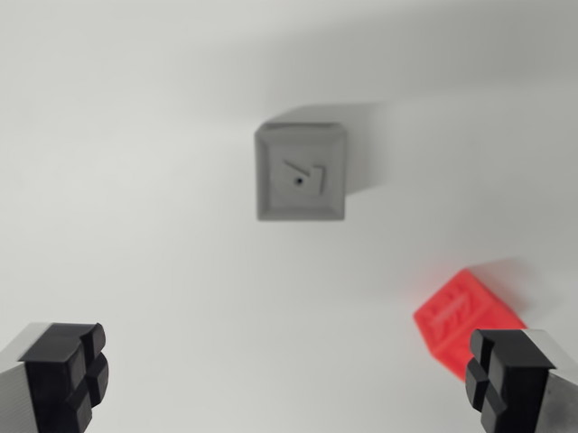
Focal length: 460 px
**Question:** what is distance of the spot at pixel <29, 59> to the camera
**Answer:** That's 30.7 cm.

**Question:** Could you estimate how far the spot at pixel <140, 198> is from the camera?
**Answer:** Depth: 33.3 cm.

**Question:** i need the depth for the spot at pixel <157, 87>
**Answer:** Depth: 31.0 cm.

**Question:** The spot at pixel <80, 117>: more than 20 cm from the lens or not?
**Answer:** yes

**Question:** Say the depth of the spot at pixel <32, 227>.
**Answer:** I'd estimate 34.2 cm.

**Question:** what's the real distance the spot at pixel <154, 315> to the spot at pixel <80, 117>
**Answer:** Just about 15.7 cm.

